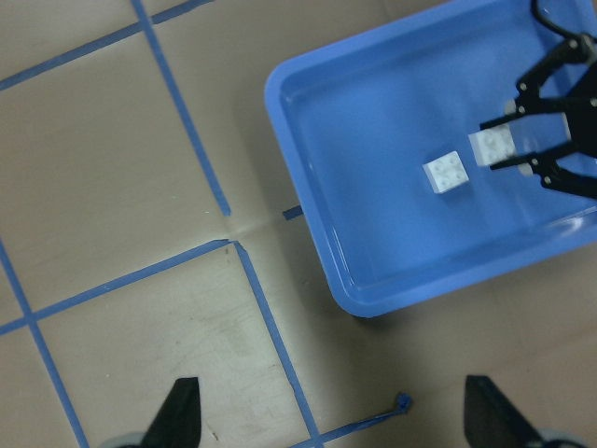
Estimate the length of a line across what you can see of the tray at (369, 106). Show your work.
Real size ≈ 26.6 cm
Edges: (395, 22), (485, 279)
Size in pixels = √((485 - 395)² + (279 - 22)²) = 272 px
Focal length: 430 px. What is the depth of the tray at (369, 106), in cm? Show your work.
Distance from the camera = focal length × real size / size in pixels = 430 × 26.6 / 272 = 42.1 cm
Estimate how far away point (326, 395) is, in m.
0.479
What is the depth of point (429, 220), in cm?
46.9
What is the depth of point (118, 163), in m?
0.469
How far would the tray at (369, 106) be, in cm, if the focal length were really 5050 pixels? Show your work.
Distance from the camera = focal length × real size / size in pixels = 5050 × 26.6 / 272 = 493.9 cm
